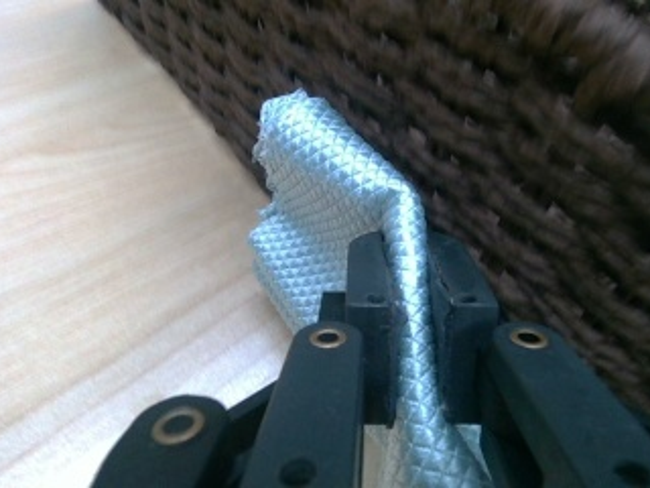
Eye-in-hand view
Comparing the tabletop at (49, 234) with the spot at (451, 123), the nearer to the camera is the spot at (451, 123).
The spot at (299, 405) lies at roughly 2.3 inches from the camera.
In this image, the depth of the spot at (226, 59) is roughly 6.6 inches.
